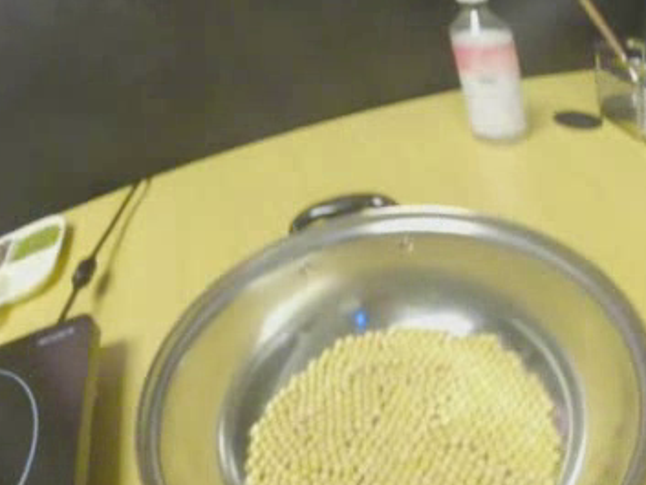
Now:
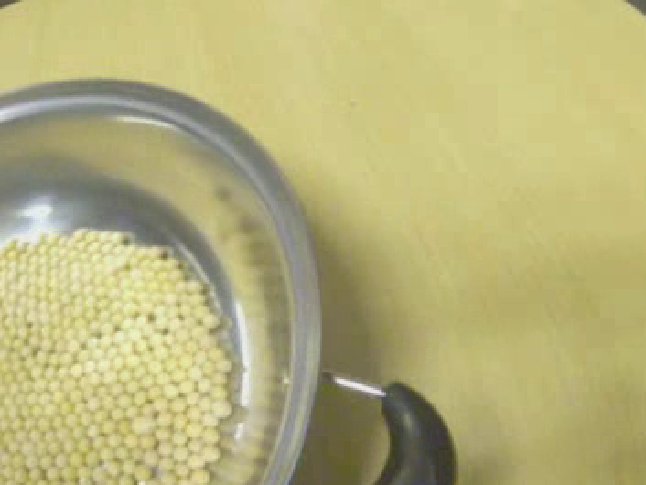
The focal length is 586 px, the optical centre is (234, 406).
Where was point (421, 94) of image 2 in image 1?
[614, 236]
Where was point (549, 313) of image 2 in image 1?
out of view
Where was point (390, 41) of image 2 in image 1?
[581, 197]
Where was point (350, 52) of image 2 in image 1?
[557, 206]
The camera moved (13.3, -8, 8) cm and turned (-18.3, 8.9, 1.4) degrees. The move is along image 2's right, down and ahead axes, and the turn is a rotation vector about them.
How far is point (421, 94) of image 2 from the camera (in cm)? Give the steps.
Match in image 1: (614, 236)
Lens distortion: too large to triangulate
Estimated depth ≈ 26.3 cm
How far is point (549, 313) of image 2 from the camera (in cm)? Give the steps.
Match in image 1: out of view, so can't triangulate
Estimated depth ≈ 21.2 cm
